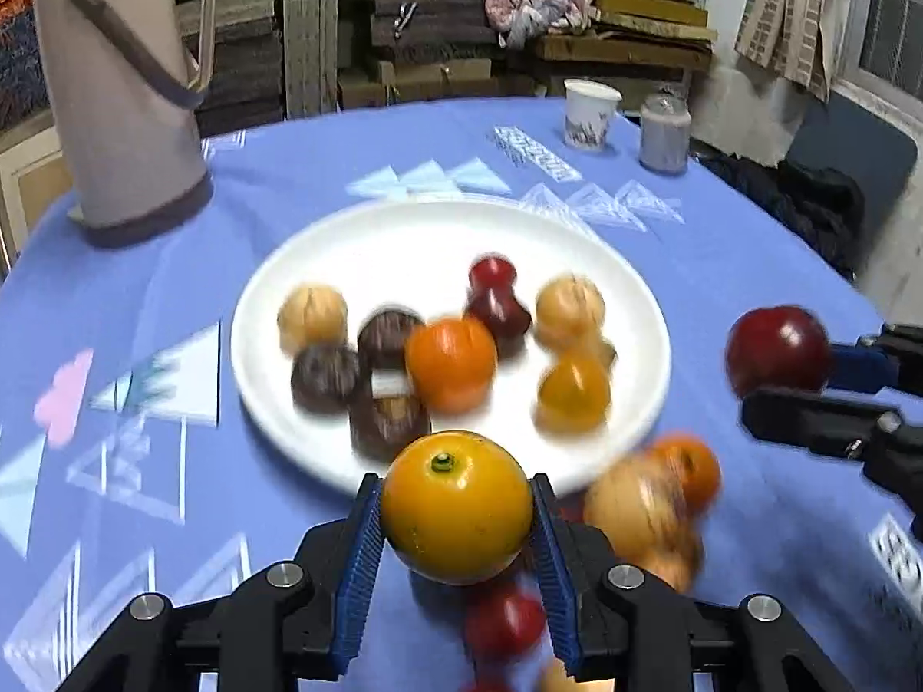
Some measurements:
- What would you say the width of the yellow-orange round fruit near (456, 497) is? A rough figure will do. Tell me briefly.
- About 3 centimeters, judging by the image.
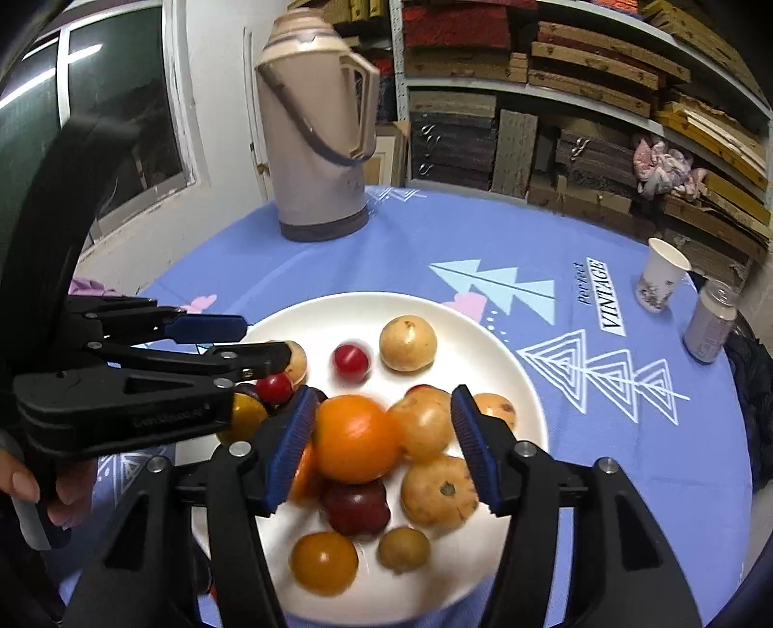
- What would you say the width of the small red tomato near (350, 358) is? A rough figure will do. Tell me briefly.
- About 3 centimeters, judging by the image.
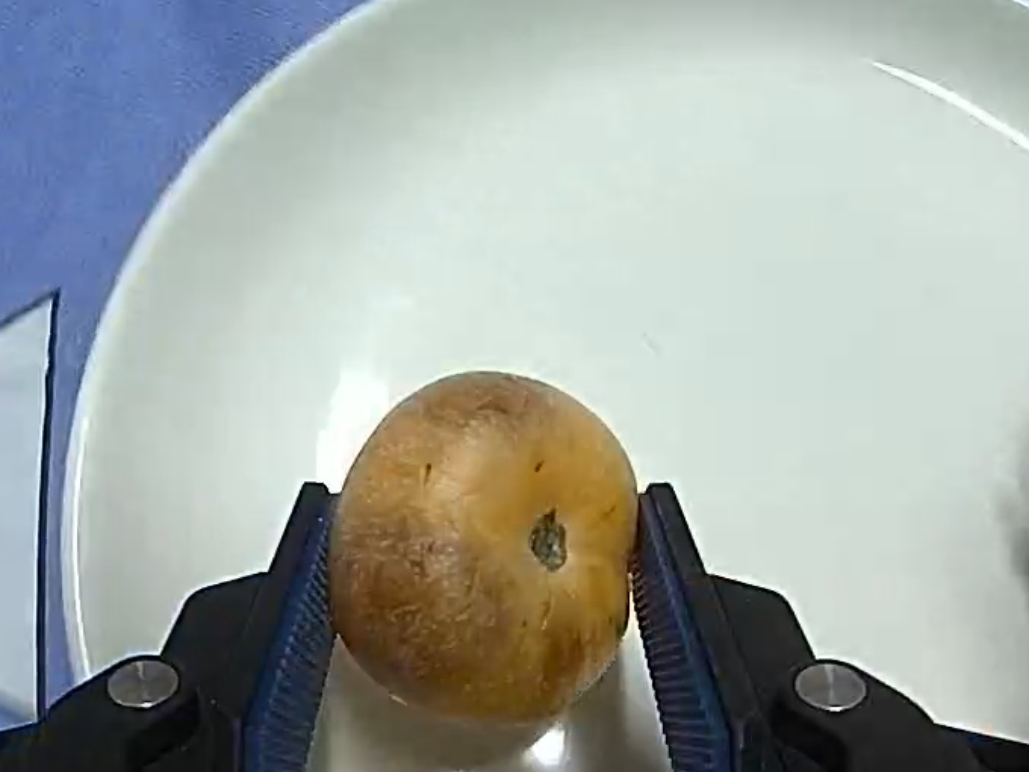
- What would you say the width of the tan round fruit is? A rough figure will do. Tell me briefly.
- About 4 centimeters, judging by the image.
